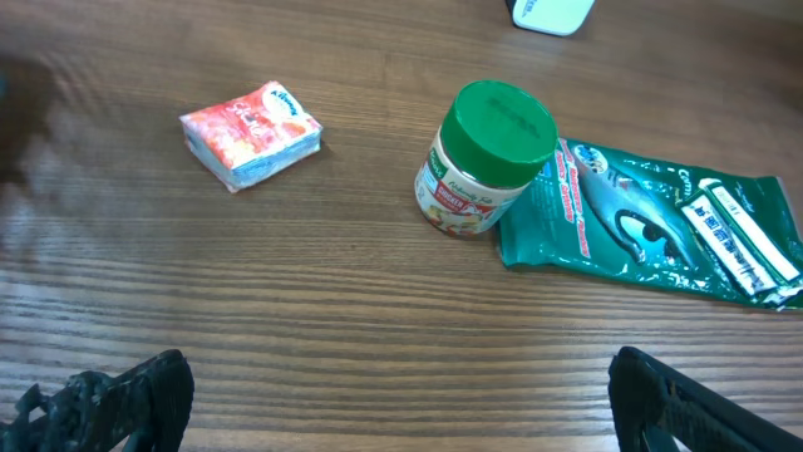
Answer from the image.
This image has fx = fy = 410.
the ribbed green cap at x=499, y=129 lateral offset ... right: 0.056 meters
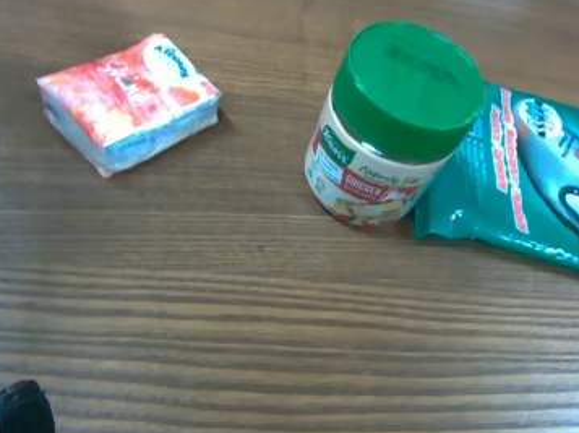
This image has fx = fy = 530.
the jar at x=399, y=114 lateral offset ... right: 0.031 meters
